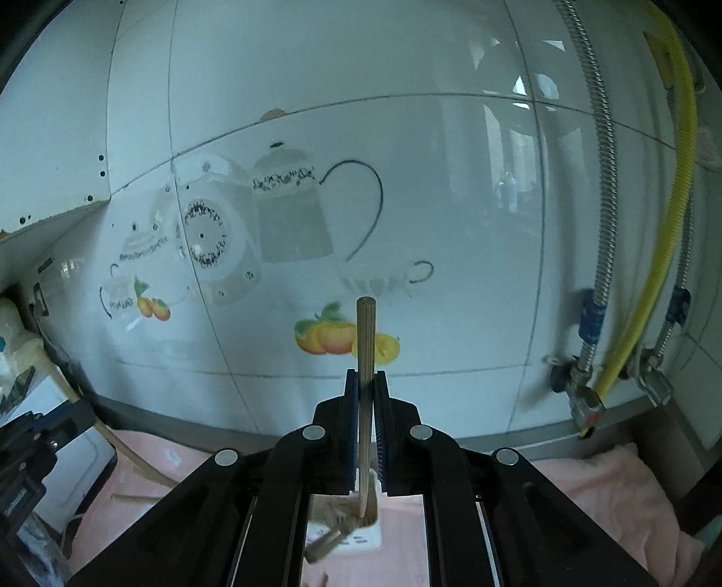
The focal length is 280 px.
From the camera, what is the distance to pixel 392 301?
24.2cm

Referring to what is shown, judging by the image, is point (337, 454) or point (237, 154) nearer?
point (337, 454)

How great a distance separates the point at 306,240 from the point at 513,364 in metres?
0.234

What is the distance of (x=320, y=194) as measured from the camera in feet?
0.702

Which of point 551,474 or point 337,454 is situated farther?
point 551,474

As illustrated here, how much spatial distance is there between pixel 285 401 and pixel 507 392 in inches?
10.08

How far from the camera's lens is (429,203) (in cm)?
20.6

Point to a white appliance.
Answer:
(68, 462)

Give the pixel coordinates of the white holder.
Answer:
(351,541)

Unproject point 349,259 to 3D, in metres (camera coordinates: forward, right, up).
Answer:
(0.232, -0.010, 0.028)

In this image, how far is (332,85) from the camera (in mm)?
177

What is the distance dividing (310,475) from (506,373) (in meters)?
0.256

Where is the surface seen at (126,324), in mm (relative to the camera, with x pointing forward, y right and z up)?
(303, -344, -40)

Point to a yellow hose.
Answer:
[659, 254]

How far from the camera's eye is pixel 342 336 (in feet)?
0.859

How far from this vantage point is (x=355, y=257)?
23.1cm

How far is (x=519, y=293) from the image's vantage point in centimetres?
22.3

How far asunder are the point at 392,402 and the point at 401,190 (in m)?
0.163

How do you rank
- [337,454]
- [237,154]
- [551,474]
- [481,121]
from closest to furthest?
[337,454], [481,121], [237,154], [551,474]

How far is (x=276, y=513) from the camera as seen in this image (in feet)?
0.148
